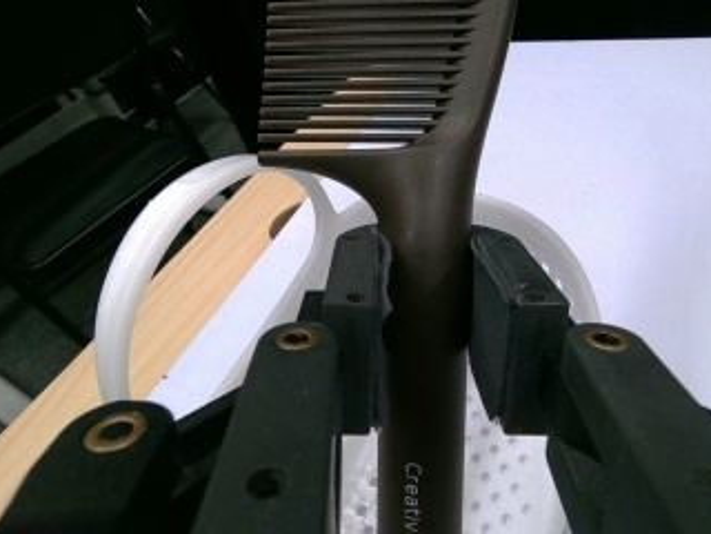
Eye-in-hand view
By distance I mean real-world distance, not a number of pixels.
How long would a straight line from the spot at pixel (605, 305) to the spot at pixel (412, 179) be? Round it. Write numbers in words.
Seventeen centimetres

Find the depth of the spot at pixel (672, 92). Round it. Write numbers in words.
Thirty-three centimetres

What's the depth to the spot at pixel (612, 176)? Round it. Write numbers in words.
Twenty-eight centimetres

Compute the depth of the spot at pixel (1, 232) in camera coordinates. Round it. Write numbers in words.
Ninety-three centimetres

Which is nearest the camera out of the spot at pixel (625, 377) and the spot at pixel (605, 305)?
The spot at pixel (625, 377)

